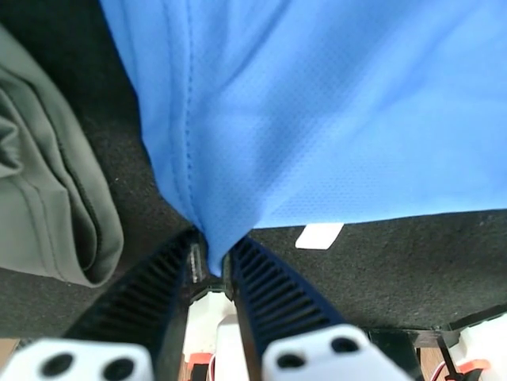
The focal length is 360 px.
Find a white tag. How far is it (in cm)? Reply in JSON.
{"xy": [318, 235], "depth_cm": 18.0}
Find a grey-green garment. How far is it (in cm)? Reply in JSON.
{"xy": [47, 199], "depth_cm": 15.1}
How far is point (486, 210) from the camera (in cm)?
17.3
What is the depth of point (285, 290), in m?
0.10
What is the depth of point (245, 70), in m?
0.12
